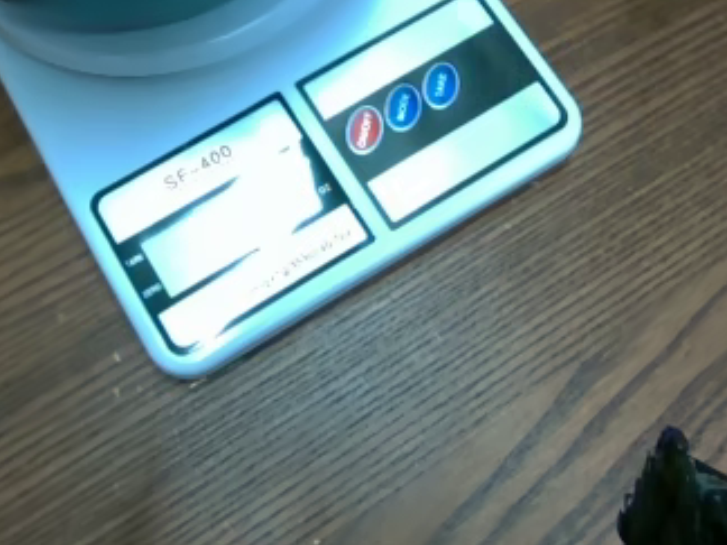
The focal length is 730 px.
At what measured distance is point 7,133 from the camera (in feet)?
0.79

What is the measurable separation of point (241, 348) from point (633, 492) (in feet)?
0.38

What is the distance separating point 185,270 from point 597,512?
135 millimetres

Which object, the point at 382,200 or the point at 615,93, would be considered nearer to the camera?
the point at 382,200

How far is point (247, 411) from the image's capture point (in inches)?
8.54

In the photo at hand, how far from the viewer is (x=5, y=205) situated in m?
0.23

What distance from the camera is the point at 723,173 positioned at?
243 millimetres

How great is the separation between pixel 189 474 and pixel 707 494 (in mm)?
156

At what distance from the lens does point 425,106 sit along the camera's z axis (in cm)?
22.9

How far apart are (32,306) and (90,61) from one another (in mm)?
79

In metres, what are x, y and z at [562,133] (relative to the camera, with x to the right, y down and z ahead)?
(0.061, -0.044, 0.231)

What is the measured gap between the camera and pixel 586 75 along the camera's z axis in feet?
0.83

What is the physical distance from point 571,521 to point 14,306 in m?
0.18

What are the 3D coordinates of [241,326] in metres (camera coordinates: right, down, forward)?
(-0.036, 0.015, 0.209)

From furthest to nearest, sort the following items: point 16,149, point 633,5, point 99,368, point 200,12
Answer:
point 633,5, point 16,149, point 99,368, point 200,12

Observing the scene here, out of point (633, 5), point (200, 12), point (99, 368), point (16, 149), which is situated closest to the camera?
point (200, 12)

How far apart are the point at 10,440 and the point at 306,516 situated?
3.58 inches

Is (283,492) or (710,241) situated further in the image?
(710,241)

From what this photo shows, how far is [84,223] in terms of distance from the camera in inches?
8.37

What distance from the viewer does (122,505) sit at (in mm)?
208

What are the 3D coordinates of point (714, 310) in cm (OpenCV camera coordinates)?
(10.5, 1.1, 23.0)

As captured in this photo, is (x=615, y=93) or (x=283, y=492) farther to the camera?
(x=615, y=93)

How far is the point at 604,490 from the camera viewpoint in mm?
214
